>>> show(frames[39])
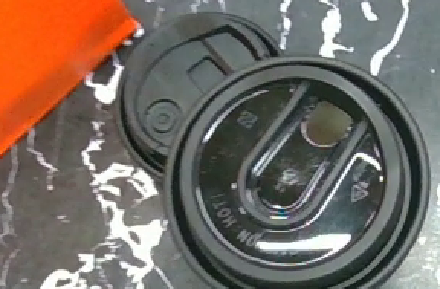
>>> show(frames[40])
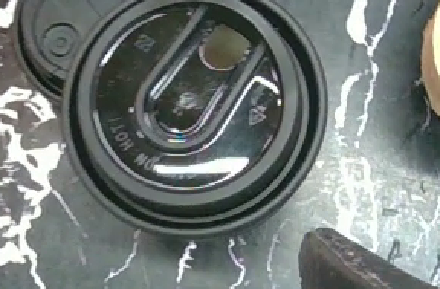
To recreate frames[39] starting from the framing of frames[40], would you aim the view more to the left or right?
left
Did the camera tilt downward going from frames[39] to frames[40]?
yes
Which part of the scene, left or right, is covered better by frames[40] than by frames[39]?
right
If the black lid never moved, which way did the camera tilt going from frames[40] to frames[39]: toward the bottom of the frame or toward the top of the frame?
toward the top of the frame
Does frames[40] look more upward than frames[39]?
no
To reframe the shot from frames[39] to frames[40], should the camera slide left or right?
right
